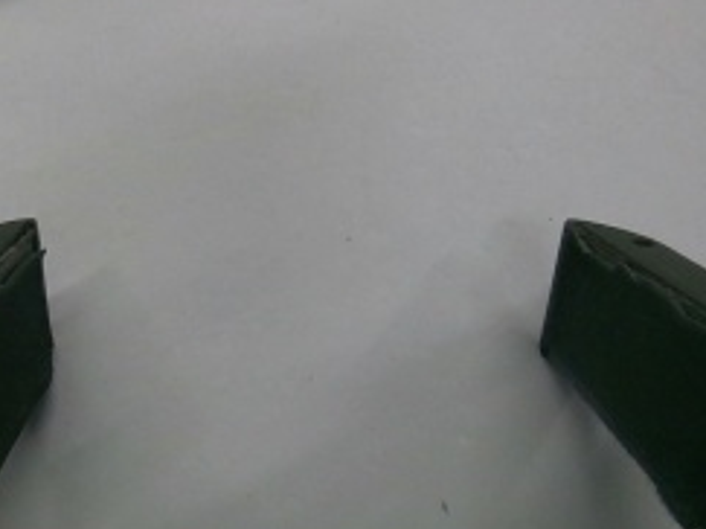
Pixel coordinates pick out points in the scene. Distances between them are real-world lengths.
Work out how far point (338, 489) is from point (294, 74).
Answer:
0.082 meters
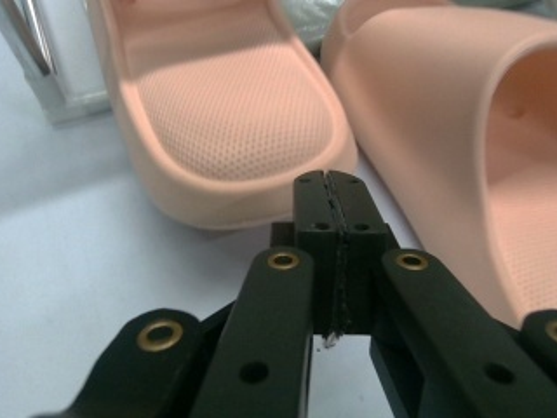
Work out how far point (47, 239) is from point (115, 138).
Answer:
0.059 meters
